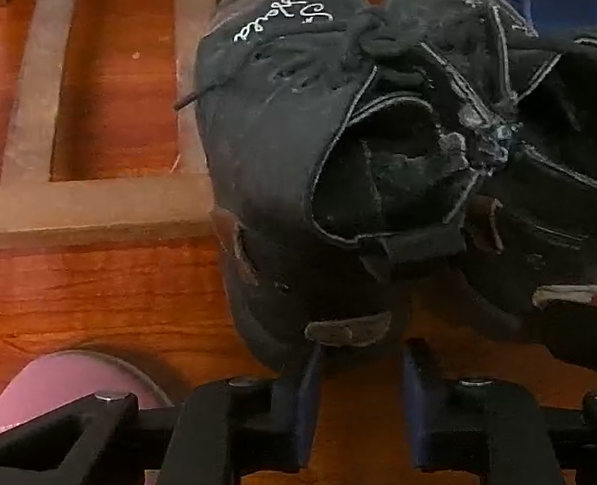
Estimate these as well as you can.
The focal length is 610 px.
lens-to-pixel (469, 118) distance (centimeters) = 15
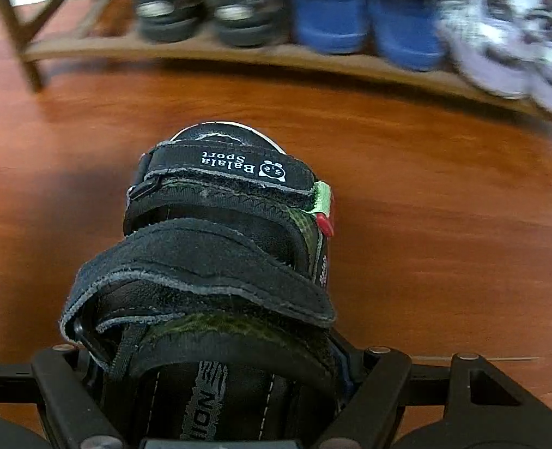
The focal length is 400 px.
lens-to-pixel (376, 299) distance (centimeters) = 30
